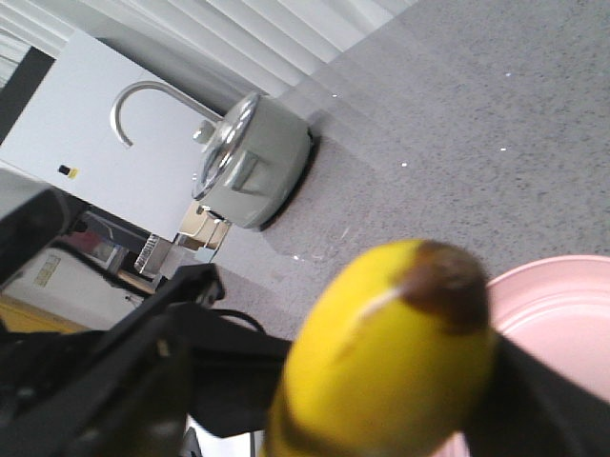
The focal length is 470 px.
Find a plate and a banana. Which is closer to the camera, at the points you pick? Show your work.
Plate: at (549, 302), depth: about 29.9 cm
Banana: at (388, 367), depth: about 7.6 cm
Depths: 7.6 < 29.9
Answer: banana
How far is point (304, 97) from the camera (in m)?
1.08
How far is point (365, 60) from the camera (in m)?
0.85
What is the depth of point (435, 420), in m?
0.08
